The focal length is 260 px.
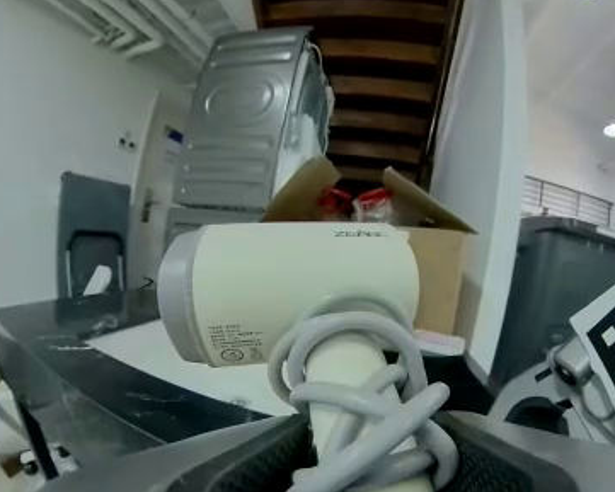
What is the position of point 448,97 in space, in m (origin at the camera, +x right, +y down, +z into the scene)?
(1.026, -1.200, 1.709)

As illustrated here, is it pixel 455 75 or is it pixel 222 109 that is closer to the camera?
pixel 222 109

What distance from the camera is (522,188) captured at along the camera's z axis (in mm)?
682

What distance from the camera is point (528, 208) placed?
400.1 cm

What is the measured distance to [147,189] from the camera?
8.410 feet

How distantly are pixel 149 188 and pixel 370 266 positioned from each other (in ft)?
9.960

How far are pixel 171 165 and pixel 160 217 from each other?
580 mm

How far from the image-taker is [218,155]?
106.6cm

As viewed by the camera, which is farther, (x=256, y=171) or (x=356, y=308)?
(x=256, y=171)

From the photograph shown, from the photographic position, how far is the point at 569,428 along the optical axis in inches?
3.29

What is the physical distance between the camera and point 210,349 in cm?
11.6

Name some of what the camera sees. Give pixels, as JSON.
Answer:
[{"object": "cardboard box", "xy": [377, 222]}, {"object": "cord", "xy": [360, 419]}]

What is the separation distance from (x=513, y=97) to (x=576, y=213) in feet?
18.574

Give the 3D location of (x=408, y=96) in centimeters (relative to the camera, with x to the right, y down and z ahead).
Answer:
(66.9, -110.9, 167.3)

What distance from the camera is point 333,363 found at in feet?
0.314

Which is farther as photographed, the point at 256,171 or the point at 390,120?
the point at 390,120

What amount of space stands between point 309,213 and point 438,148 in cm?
159.9

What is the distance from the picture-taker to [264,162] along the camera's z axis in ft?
3.297
